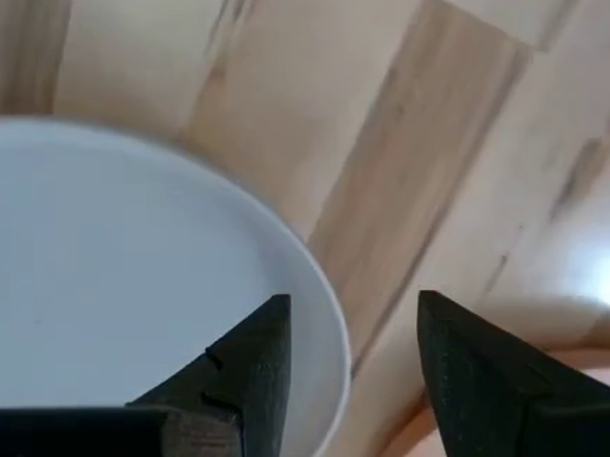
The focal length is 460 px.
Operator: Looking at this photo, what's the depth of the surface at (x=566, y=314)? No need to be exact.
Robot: It's roughly 19 centimetres from the lens.
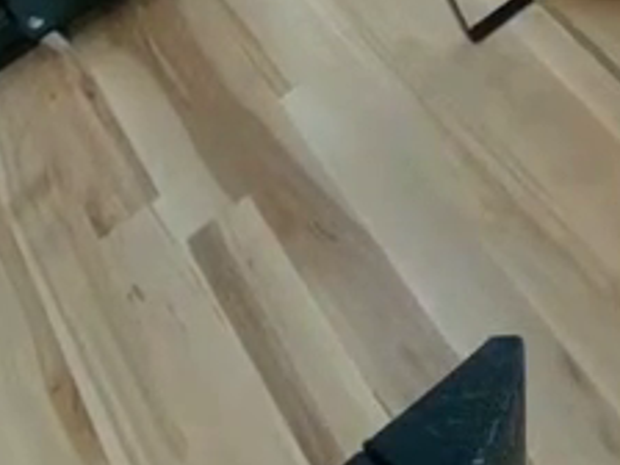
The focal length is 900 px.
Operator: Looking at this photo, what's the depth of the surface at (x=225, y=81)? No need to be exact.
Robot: It's roughly 60 centimetres from the lens.
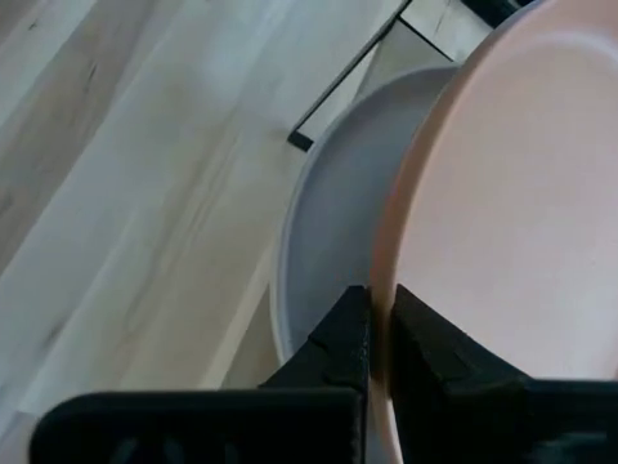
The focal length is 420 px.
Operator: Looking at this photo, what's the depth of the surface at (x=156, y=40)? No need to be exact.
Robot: It's roughly 30 centimetres from the lens.
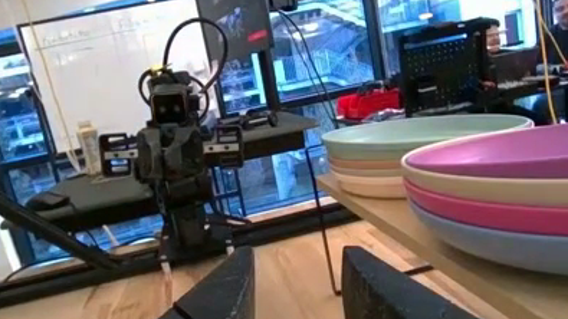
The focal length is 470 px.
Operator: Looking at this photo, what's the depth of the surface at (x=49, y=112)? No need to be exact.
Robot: It's roughly 309 centimetres from the lens.
